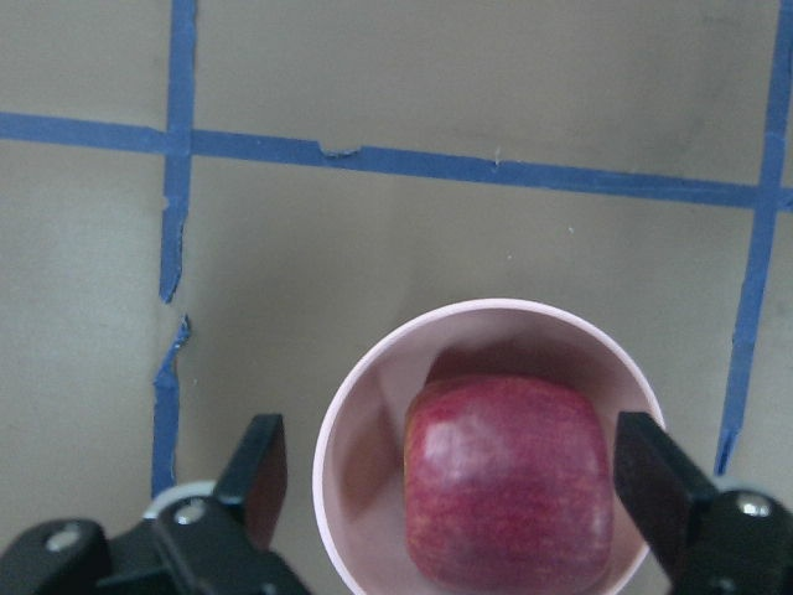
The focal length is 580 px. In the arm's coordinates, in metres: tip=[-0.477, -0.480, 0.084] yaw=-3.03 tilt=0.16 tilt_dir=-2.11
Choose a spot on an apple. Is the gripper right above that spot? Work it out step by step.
Apple: pixel (511, 492)
Going straight down, the gripper lands at: (432, 401)
Offset right in the picture ≈ 0.021 m
Offset up in the picture ≈ -0.025 m
Picture right, in the arm's axes = (cos(yaw), sin(yaw)) = (cos(-3.03), sin(-3.03)) = (-0.994, -0.111)
Picture up, in the arm's axes = (-sin(yaw), cos(yaw)) = (0.111, -0.994)
Move = offset right * picture right + offset up * picture up = 0.021 * (-0.994, -0.111) + (-0.025) * (0.111, -0.994) = (-0.024, 0.023) m
Target = tip + move = (-0.477, -0.480) + (-0.024, 0.023) = (-0.501, -0.457) m
Distance to move = sqrt((-0.024)^2 + 0.023^2) = 0.033 m
Lined up (within 0.02 m)? 0.033 >= 0.02, so no
